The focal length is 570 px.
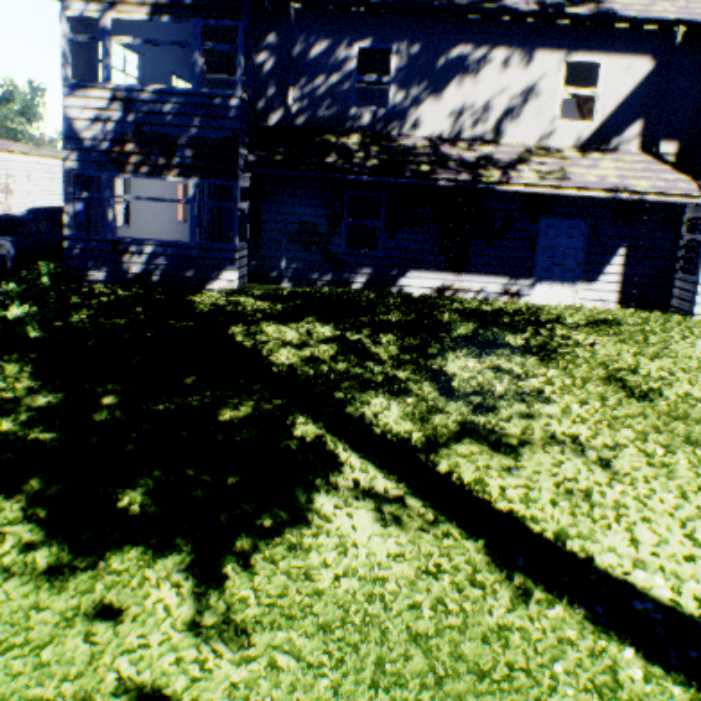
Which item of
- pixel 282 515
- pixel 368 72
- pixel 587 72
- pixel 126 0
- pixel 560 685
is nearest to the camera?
pixel 560 685

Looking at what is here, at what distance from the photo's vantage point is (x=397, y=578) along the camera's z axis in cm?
523

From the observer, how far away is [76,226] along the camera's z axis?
14.9 metres

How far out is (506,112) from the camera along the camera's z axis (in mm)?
13357

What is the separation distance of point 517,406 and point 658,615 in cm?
360

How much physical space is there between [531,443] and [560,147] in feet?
29.6

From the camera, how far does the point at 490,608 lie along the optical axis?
495cm

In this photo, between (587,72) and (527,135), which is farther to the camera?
(587,72)

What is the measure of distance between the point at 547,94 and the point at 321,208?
20.3ft

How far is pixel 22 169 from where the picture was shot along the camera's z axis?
2784 cm

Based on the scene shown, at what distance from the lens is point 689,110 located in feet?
42.7

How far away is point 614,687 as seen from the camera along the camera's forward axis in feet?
14.2

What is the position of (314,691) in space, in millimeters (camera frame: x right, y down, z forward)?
(-235, 2343, 4258)

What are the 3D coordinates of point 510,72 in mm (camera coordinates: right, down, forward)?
(3868, -6739, 13113)

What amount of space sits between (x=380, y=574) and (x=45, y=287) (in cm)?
1024

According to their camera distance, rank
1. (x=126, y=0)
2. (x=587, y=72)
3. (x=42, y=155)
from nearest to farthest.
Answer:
(x=126, y=0), (x=587, y=72), (x=42, y=155)

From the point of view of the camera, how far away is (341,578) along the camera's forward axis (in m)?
5.26

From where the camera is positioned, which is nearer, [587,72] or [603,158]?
[603,158]

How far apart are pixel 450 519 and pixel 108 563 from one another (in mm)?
3190

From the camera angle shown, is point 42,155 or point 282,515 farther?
point 42,155

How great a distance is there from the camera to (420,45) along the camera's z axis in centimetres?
1312

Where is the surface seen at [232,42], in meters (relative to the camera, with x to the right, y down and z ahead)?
(-4.60, -12.14, 21.62)

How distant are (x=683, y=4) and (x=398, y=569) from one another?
14.8 m
